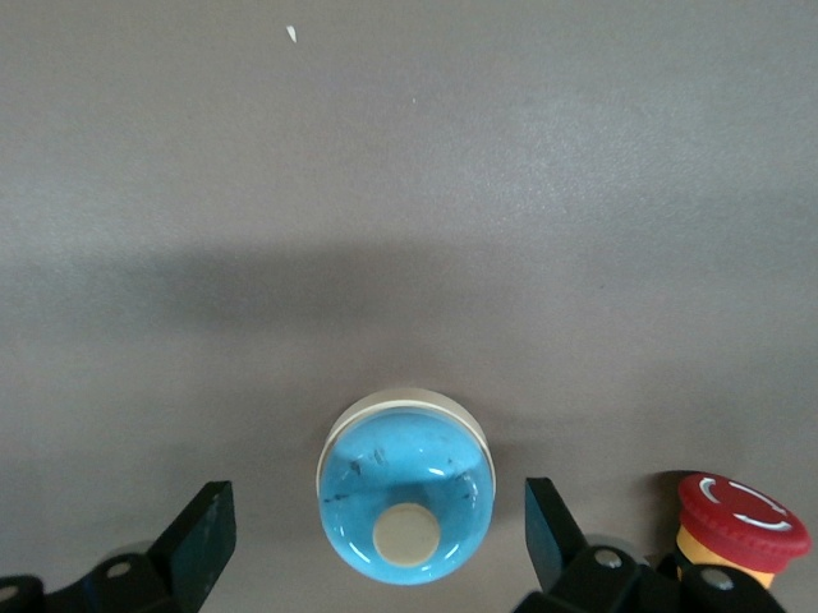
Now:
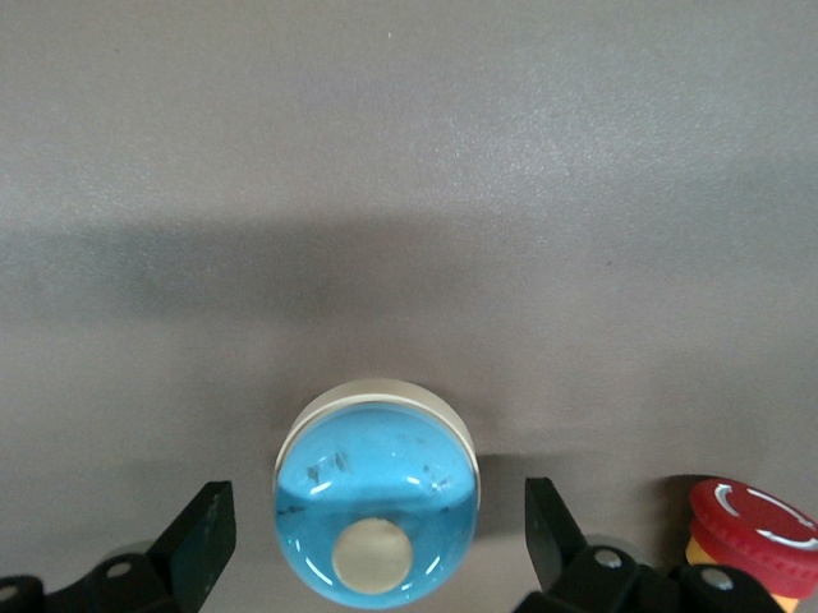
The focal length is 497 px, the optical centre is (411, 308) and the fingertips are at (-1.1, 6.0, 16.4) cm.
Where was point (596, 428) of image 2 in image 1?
[594, 429]
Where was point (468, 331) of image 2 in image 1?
[482, 346]
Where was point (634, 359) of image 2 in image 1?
[626, 369]
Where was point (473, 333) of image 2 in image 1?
[486, 348]
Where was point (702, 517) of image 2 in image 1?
[687, 505]
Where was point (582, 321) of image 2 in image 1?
[580, 336]
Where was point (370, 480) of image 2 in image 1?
[403, 472]
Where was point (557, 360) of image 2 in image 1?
[560, 370]
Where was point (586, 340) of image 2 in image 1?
[584, 352]
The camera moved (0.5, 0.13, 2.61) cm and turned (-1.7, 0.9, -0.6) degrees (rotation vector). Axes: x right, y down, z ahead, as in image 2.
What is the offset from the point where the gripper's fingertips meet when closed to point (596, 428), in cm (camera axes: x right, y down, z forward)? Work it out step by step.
In image 1: (594, 429)
Lens distortion: small
With the camera's turn undone = (594, 429) rotated by (1.7, -0.9, 0.6) degrees = (583, 415)
Parallax in x = 583 - 596 = -13 px
Pixels from centre = 583 - 411 = 172 px
Depth = (focal length * move right - pixels from centre * move ahead) / parallax = (497 * 0.5 - 172 * 2.61) / (-13) = (248.5 - 448.92) / (-13) = -200.42 / (-13) = 15.4 cm
Right of the camera = (x - centre x) * depth / focal length = (596 - 411) * 15.4 / 497 = 5.7 cm
Down from the camera = (y - centre y) * depth / focal length = (428 - 308) * 15.4 / 497 = 3.7 cm
Offset = (right, down, depth) - fingertips = (5.7, 3.7, 15.4) - (-1.1, 6.0, 16.4) = (6.8, -2.3, -1.0) cm
Between the fingers? no
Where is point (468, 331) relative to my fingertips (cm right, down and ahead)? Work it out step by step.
In image 1: (482, 346)
Lens distortion: small
With the camera's turn undone = (482, 346) rotated by (1.7, -0.9, 0.6) degrees = (474, 332)
Parallax in x = 474 - 468 = 6 px, too small to triangulate
Estimated depth: about 15.3 cm
Right of the camera = (x - centre x) * depth / focal length = (468 - 411) * 15.3 / 497 = 1.8 cm
Down from the camera = (y - centre y) * depth / focal length = (331 - 308) * 15.3 / 497 = 0.7 cm
Offset = (right, down, depth) - fingertips = (1.8, 0.7, 15.3) - (-1.1, 6.0, 16.4) = (2.9, -5.3, -1.1) cm
Between the fingers? no
